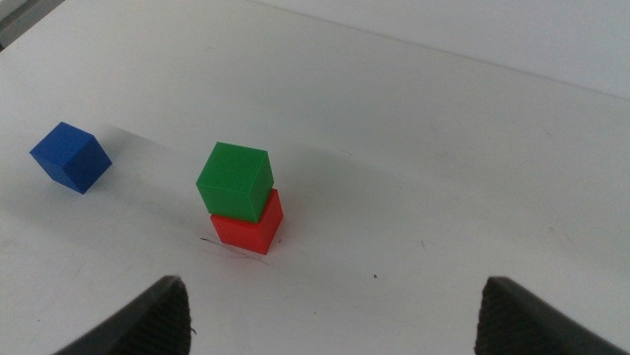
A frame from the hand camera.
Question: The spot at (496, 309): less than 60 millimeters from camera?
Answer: No.

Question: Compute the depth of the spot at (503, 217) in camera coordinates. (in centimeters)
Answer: About 49.1 centimeters.

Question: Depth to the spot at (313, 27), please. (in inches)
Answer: About 27.5 inches.

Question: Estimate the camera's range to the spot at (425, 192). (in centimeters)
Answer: About 51.3 centimeters.

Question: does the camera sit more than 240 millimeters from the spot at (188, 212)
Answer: Yes.

